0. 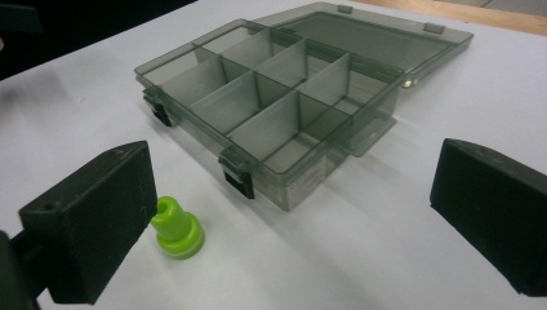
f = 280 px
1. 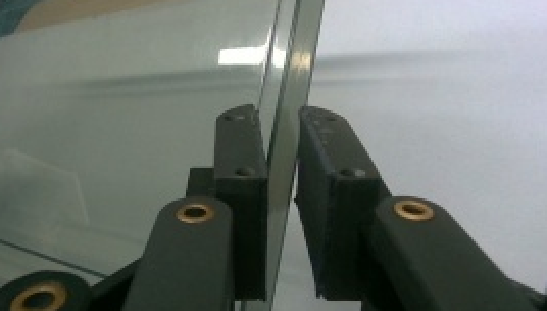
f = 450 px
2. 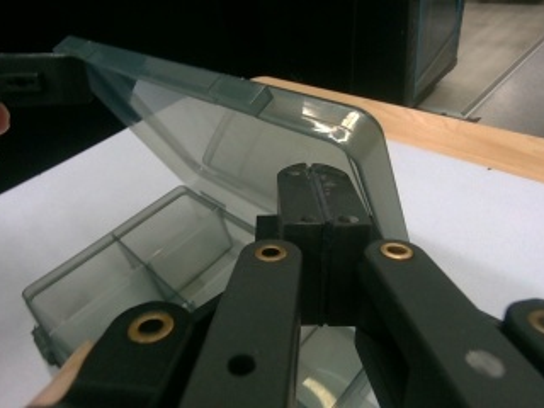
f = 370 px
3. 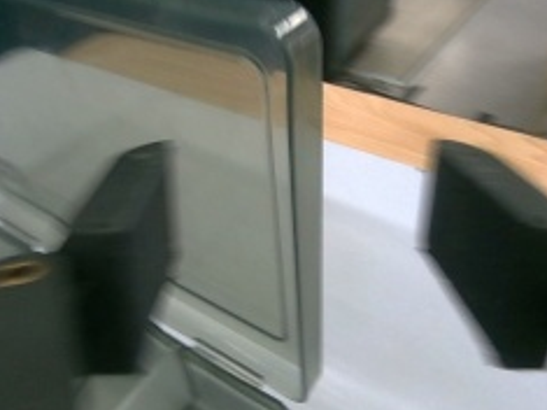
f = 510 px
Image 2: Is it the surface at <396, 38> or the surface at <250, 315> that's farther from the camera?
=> the surface at <396, 38>
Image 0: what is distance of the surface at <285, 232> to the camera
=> 17.2 cm
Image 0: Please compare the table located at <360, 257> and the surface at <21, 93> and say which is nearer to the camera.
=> the table located at <360, 257>
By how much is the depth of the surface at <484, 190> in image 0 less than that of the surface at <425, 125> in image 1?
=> 7.9 cm
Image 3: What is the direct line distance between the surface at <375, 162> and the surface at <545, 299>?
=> 25.7 cm
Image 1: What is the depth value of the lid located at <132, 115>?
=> 16.0 cm
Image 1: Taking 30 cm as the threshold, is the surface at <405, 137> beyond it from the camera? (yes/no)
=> no
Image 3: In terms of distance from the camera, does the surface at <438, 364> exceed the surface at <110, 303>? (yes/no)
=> yes
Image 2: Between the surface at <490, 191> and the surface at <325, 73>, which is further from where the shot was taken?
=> the surface at <325, 73>
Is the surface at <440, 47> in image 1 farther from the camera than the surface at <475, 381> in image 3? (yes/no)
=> no
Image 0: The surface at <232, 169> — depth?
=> 17.5 cm
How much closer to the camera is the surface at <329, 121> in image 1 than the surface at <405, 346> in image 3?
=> 13.5 cm
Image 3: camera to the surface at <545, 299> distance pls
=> 7.8 cm
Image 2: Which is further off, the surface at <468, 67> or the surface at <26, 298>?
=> the surface at <468, 67>
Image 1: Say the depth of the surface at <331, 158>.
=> 8.0 cm
